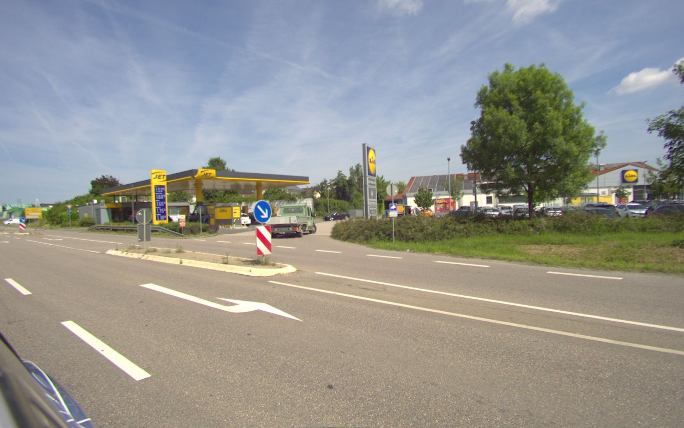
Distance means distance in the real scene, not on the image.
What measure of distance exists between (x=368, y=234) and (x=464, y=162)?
20.5 feet

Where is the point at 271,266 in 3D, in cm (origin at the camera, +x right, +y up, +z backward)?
(-169, -136, -923)

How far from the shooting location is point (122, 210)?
6017 centimetres

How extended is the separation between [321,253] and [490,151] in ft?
29.7

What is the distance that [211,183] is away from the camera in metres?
40.0

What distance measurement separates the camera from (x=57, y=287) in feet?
26.2

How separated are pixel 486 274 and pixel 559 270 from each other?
2067mm

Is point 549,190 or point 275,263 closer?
point 275,263

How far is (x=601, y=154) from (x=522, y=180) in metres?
3.84

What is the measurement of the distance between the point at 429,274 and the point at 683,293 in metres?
4.65

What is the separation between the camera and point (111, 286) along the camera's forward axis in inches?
316

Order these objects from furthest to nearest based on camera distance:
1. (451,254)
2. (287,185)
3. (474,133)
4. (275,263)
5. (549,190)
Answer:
(287,185) > (474,133) > (549,190) > (451,254) > (275,263)

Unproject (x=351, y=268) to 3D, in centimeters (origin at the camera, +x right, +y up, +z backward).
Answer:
(44, -155, -1021)

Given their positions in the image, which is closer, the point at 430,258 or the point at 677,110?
the point at 430,258

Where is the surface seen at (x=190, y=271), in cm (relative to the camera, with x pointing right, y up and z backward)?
(-403, -156, -981)

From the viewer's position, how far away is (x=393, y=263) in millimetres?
11209

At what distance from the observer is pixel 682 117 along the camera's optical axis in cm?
1671

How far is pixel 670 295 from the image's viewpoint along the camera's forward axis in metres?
6.09

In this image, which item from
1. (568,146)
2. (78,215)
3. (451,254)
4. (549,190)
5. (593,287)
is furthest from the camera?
(78,215)

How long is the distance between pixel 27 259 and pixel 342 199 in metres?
61.5

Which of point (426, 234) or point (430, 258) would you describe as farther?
point (426, 234)

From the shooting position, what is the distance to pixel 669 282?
7.33 m

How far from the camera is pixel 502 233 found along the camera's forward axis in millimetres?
15901
